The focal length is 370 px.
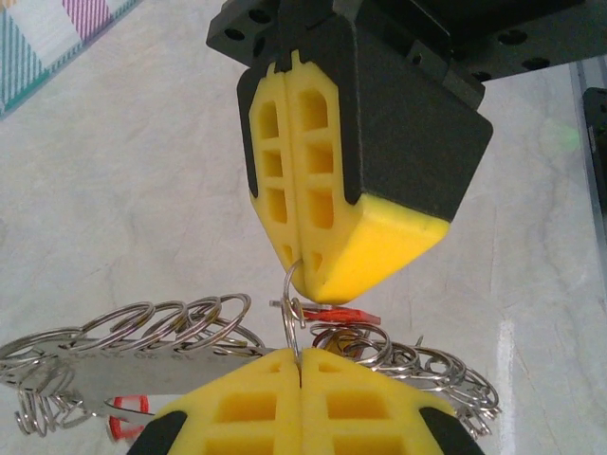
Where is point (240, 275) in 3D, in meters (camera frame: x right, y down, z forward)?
(-0.053, 0.043, 0.345)

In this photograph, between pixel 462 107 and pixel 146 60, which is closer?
pixel 462 107

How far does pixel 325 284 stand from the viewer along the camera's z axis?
0.098 meters

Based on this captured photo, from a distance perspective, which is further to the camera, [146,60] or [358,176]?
[146,60]

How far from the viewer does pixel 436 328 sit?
1.022 feet

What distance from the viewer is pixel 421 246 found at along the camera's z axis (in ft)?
0.320

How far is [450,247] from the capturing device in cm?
35.5

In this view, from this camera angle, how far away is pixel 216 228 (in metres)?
0.376

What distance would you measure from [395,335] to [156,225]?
0.835ft

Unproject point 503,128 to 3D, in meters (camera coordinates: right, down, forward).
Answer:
(0.249, -0.122, 0.449)

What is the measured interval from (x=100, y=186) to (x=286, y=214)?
0.380 meters

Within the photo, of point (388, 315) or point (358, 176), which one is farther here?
point (388, 315)

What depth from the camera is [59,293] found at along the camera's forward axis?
0.339 meters

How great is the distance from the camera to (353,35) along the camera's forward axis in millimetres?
74

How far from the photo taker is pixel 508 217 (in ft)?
1.228

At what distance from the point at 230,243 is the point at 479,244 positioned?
24.1 cm

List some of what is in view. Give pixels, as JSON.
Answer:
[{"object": "thin split rings", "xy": [180, 318]}]

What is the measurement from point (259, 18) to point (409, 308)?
27.2cm
